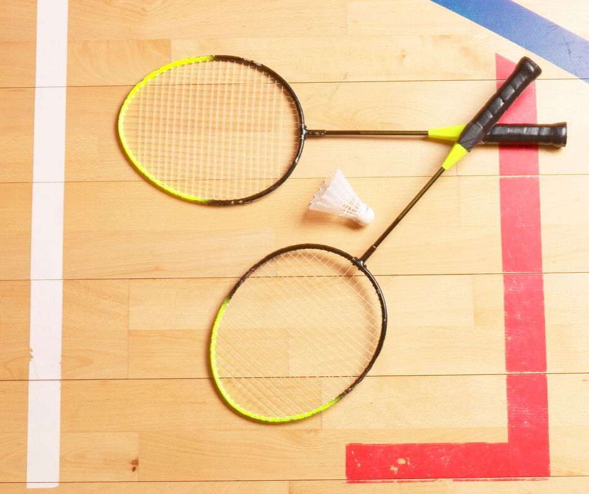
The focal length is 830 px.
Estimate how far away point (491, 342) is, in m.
1.224
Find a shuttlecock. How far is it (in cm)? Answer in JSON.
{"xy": [341, 200], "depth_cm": 120.4}
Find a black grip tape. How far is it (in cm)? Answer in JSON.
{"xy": [499, 103], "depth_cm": 118.6}
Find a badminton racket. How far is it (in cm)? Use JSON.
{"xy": [240, 130], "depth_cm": 123.8}
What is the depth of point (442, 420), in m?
1.218
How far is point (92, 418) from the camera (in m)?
1.228
